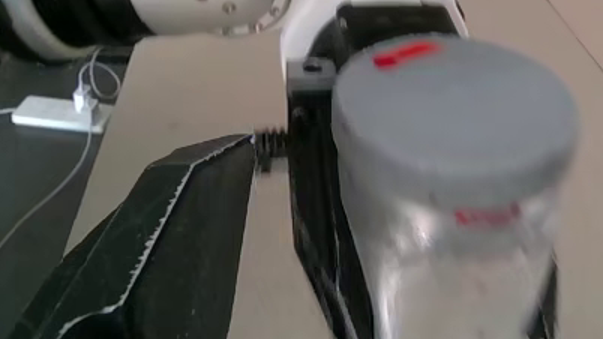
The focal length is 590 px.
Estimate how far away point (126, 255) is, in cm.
6.2
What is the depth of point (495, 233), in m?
0.103
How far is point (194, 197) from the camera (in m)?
0.074
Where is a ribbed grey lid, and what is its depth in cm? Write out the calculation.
Pixel: (444, 120)
Edge pixels: (333, 102), (574, 142)
Apparent size = √((574 - 333)² + (142 - 102)²) = 244 px
True size ≈ 4.4 cm
Distance = focal length × true size / apparent size = 590 × 4.4 / 244 = 10.6 cm
